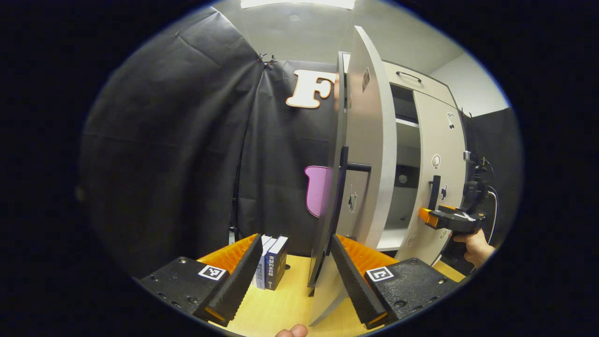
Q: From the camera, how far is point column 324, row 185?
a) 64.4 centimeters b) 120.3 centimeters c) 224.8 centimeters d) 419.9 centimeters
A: a
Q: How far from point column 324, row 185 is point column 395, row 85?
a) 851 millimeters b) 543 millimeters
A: b
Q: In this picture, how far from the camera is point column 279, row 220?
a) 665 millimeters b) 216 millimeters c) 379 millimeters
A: a
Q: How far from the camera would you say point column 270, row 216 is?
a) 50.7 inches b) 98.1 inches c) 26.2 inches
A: c
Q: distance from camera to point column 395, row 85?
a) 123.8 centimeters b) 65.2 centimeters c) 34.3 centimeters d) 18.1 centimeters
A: c
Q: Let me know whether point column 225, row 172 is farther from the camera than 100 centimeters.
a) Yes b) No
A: b
